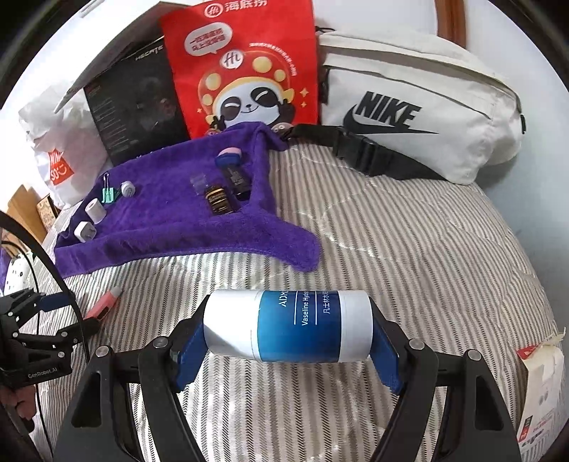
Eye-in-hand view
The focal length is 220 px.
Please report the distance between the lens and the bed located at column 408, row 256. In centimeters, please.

17.7 cm.

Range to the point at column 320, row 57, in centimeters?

24.6 cm.

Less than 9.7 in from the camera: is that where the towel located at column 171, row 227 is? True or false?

True.

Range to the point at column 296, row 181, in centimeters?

26.1 cm.

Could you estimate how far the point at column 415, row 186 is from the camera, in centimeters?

24.5 cm.

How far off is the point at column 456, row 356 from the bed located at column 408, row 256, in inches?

5.0 in.

